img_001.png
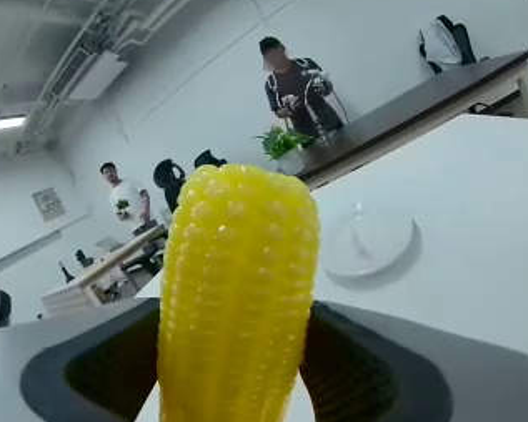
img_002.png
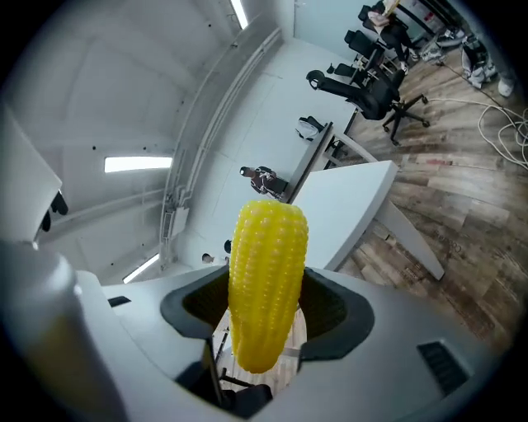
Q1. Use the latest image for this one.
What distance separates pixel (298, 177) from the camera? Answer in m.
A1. Approx. 1.11 m.

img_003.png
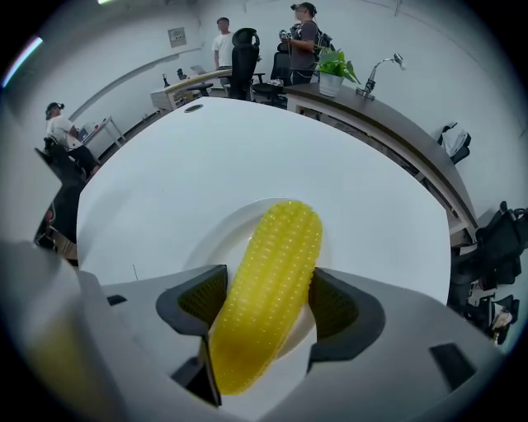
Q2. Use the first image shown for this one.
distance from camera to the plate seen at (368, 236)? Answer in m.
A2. Approx. 0.33 m.

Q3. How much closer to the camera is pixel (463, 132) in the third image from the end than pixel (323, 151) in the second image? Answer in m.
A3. 0.49 m.

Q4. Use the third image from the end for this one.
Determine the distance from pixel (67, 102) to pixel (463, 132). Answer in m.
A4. Approx. 5.11 m.

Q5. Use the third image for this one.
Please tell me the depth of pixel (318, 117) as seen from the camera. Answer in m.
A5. Approx. 1.61 m.

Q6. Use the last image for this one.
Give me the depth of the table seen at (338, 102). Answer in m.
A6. Approx. 0.39 m.

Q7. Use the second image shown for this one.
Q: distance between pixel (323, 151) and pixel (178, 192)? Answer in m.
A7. Approx. 3.54 m.

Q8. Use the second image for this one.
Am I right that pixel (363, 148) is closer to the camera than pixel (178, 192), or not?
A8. Yes.

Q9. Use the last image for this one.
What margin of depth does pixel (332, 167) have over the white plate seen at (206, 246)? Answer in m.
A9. Approx. 0.05 m.

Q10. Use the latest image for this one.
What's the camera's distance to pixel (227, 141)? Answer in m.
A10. Approx. 0.23 m.

